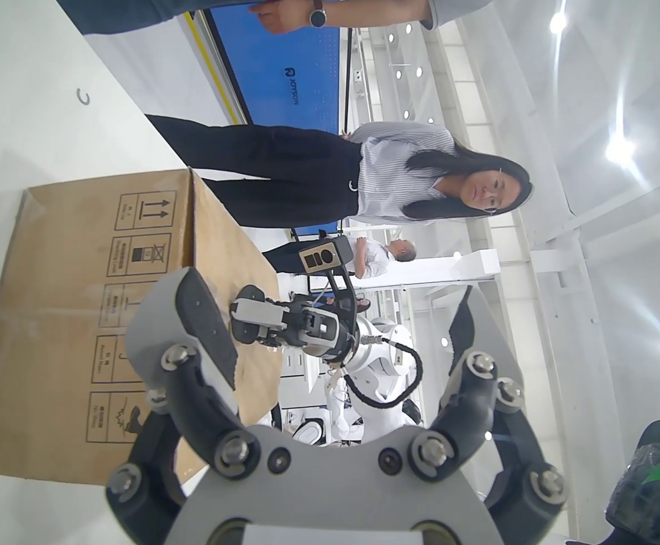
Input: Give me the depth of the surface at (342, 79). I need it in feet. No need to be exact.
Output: I'd say 8 ft.
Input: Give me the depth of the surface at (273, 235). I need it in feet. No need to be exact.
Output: I'd say 13 ft.
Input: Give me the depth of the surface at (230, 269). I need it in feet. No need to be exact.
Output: I'd say 1 ft.
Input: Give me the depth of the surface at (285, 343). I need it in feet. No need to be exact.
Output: I'd say 1 ft.
